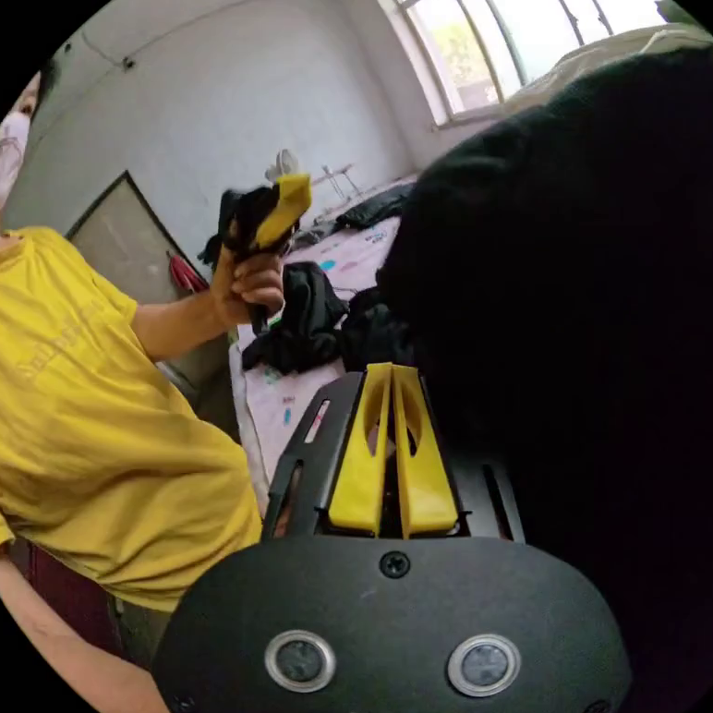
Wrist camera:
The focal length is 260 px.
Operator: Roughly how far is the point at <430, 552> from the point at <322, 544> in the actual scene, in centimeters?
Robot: 2
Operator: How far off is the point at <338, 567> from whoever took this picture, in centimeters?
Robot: 4
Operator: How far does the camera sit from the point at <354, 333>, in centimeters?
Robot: 56
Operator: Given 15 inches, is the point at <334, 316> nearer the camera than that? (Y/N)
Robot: N
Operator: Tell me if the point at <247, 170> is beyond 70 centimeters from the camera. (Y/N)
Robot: Y
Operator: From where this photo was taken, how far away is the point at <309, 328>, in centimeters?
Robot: 65
